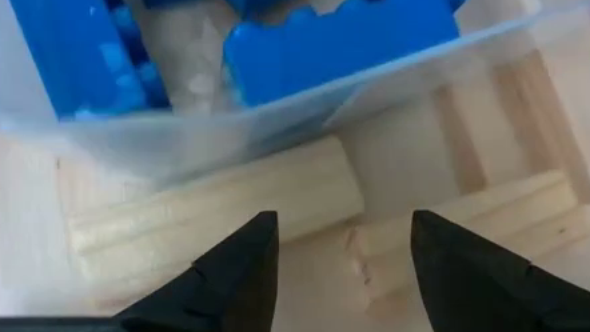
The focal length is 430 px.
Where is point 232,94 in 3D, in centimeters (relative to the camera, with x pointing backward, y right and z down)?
(-12.9, -1.8, -2.2)

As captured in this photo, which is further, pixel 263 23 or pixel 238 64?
pixel 263 23

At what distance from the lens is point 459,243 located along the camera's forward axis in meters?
0.08

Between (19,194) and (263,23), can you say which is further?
(263,23)

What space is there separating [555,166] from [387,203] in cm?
6.6

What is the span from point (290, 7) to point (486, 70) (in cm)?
7.3

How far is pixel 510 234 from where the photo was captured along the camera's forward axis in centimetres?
12.4

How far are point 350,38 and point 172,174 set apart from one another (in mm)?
62

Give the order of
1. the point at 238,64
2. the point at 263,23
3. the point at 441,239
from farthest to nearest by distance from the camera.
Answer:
the point at 263,23
the point at 238,64
the point at 441,239

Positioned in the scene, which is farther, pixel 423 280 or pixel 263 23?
pixel 263 23

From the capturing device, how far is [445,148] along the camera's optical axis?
141 mm

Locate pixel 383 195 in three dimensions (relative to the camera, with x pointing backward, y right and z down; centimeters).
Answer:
(-13.2, 2.7, 0.9)

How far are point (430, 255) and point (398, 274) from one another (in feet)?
0.09

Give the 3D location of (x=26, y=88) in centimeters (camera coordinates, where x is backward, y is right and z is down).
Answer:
(-11.9, -7.4, -2.1)

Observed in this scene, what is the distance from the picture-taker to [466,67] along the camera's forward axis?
149 millimetres

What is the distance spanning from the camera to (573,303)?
61mm

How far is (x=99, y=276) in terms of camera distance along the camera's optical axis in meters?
0.10

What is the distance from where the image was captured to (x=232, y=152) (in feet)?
0.41

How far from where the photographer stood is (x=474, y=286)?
0.07m

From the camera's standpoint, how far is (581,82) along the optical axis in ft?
0.52

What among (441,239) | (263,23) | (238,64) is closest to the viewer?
(441,239)

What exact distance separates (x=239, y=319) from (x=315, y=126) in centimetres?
7.3
